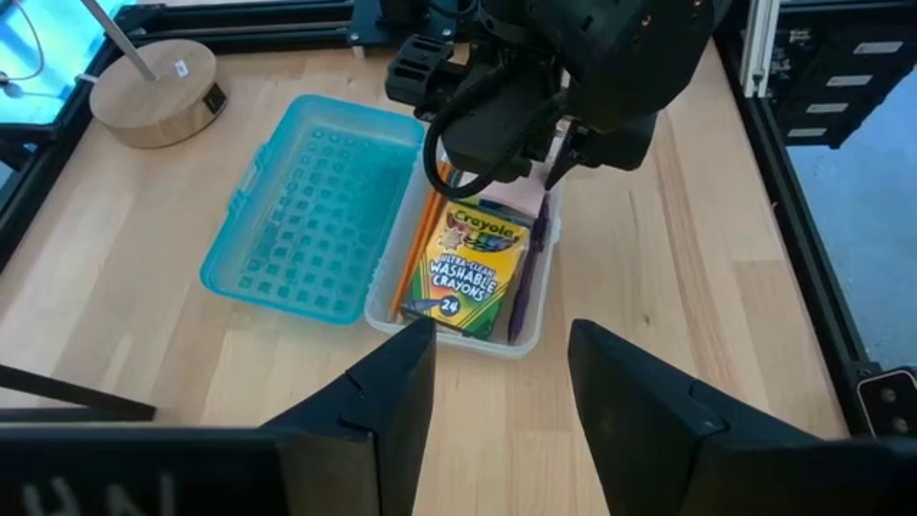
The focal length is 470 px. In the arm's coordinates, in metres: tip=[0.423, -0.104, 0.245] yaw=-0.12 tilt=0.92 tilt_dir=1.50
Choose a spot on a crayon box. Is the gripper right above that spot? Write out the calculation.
Crayon box: pixel (466, 268)
Where the gripper would land: (499, 485)
Gap right in the picture ~ -0.021 m
Gap up in the picture ~ 0.147 m
Picture right, in the arm's axes = (cos(yaw), sin(yaw)) = (cos(-0.12), sin(-0.12)) = (0.993, -0.120)
Picture up, in the arm's axes = (-sin(yaw), cos(yaw)) = (0.120, 0.993)
Move = gap right * picture right + gap up * picture up = -0.021 * (0.993, -0.120) + 0.147 * (0.120, 0.993) = (-0.003, 0.148) m
New position = tip + move = (0.423, -0.104) + (-0.003, 0.148) = (0.420, 0.044) m
Distance to move = sqrt((-0.003)**2 + 0.148**2) = 0.148 m
Lined up (within 0.02 m)? 0.148 >= 0.02, so no
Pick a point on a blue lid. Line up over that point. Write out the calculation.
Blue lid: pixel (310, 208)
Where the gripper would land: (499, 485)
Gap right in the picture ~ -0.167 m
Gap up in the picture ~ 0.231 m
Picture right, in the arm's axes = (cos(yaw), sin(yaw)) = (cos(-0.12), sin(-0.12)) = (0.993, -0.120)
Picture up, in the arm's axes = (-sin(yaw), cos(yaw)) = (0.120, 0.993)
Move = gap right * picture right + gap up * picture up = -0.167 * (0.993, -0.120) + 0.231 * (0.120, 0.993) = (-0.138, 0.249) m
New position = tip + move = (0.423, -0.104) + (-0.138, 0.249) = (0.285, 0.145) m
Distance to move = sqrt((-0.138)**2 + 0.249**2) = 0.285 m
Lined up before the move (within 0.02 m)? 0.285 >= 0.02, so no
